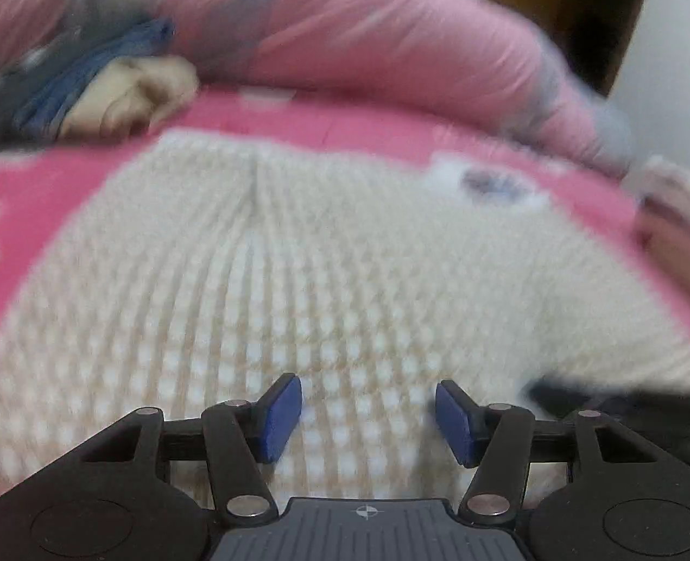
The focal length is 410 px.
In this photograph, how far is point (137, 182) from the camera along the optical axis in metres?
0.245

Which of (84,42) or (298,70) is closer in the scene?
(84,42)

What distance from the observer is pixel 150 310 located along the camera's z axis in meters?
0.163

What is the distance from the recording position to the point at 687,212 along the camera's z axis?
0.477 m

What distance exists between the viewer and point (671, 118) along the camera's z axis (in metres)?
1.327

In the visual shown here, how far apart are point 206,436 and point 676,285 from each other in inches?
27.54

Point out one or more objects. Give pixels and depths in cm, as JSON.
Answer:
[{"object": "sweater", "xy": [313, 272], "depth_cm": 21.3}]

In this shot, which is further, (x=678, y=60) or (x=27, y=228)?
(x=678, y=60)

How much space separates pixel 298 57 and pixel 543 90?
0.575 metres

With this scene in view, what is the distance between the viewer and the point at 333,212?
0.268 meters

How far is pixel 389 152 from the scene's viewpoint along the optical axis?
555 millimetres

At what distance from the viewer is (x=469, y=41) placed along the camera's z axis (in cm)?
64.8

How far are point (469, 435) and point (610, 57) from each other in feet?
8.496

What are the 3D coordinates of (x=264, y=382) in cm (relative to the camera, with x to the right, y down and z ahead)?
(-3.2, 4.0, 15.3)

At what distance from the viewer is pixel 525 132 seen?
0.889 m

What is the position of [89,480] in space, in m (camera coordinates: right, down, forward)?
(-0.052, 0.039, 0.062)

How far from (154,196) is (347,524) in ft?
0.774

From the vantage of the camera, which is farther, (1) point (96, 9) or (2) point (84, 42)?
(1) point (96, 9)
